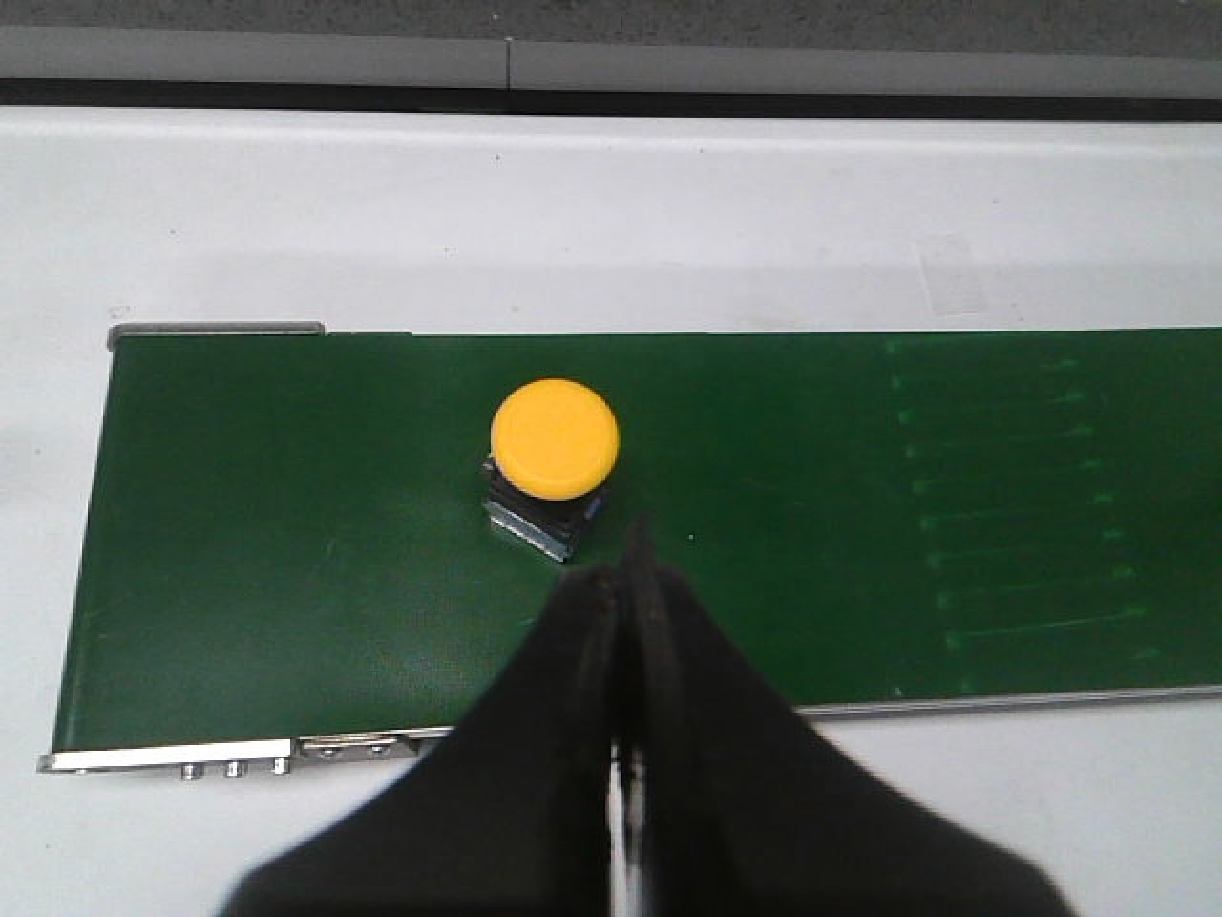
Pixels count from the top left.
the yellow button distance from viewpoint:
293 mm
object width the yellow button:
39 mm
